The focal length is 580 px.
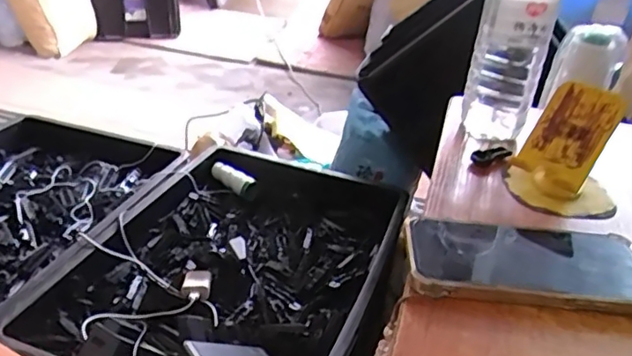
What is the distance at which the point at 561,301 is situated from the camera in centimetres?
39.0

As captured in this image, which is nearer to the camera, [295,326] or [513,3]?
[513,3]

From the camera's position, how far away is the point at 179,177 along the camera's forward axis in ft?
3.483

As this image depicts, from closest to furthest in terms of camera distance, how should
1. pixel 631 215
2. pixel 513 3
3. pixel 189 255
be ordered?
1. pixel 513 3
2. pixel 631 215
3. pixel 189 255

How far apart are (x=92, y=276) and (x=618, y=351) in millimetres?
707

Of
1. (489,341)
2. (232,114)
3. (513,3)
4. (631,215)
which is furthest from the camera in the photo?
(232,114)

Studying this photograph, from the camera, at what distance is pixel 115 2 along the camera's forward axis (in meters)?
2.668

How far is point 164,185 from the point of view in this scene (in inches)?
41.13

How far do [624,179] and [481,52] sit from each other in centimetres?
25.7

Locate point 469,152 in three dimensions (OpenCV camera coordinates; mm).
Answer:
(153, -25, 584)

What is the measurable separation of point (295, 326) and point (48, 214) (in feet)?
1.568

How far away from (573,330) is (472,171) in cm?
21.3

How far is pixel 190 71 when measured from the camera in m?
2.436

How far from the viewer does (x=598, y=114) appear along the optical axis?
493 mm

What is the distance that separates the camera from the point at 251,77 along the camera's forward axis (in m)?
2.393

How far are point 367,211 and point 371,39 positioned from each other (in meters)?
1.593

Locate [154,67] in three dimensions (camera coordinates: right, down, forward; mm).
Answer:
(-700, -480, 2494)

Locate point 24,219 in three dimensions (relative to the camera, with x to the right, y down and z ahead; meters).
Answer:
(-0.492, 0.071, 0.963)

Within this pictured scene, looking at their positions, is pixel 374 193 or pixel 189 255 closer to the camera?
pixel 189 255

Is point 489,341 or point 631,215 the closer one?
point 489,341

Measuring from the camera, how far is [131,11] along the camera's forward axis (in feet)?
8.776

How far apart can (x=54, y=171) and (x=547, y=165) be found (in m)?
0.928

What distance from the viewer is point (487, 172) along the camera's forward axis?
0.555m
